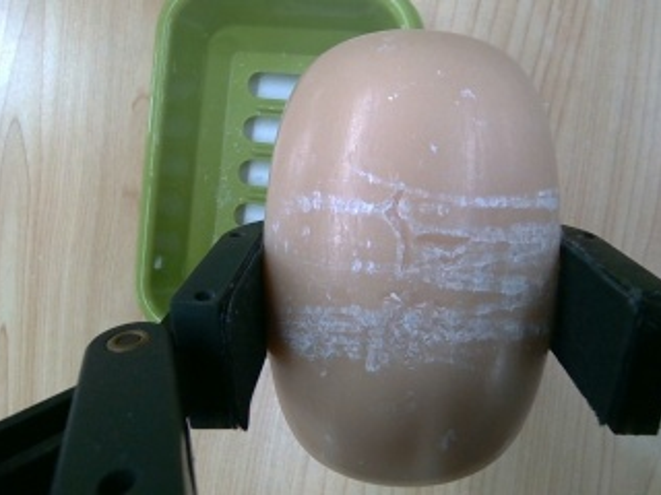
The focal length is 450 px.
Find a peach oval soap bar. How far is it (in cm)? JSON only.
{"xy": [412, 227], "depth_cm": 7.4}
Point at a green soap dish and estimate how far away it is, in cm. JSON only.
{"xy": [236, 46], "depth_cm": 16.7}
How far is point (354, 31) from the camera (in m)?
0.15
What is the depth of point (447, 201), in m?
0.07
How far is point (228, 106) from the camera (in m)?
0.17
